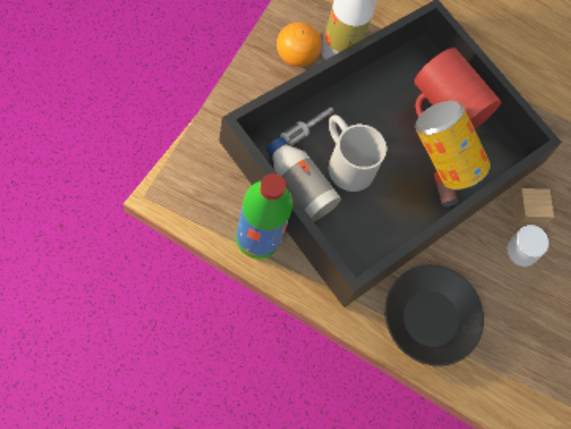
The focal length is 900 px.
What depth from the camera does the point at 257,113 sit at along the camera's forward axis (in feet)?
4.19

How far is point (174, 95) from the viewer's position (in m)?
2.23

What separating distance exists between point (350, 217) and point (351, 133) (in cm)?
12.0

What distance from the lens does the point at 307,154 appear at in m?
1.32

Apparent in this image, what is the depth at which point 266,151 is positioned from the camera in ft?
4.32

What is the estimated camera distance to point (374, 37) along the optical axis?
1.33 metres

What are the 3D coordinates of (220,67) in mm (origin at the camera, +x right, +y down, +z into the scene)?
(-163, -367, 2271)

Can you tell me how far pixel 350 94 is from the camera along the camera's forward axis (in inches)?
53.96

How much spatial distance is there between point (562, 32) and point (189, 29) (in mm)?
1105

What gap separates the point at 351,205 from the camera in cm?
130.1

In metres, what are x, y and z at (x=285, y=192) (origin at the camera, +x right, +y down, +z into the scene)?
(0.000, -0.028, 1.136)

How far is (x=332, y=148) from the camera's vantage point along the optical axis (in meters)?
1.33

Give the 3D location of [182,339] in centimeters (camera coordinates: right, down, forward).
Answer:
(-21.4, 26.3, 200.9)

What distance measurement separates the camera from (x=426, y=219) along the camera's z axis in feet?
4.29
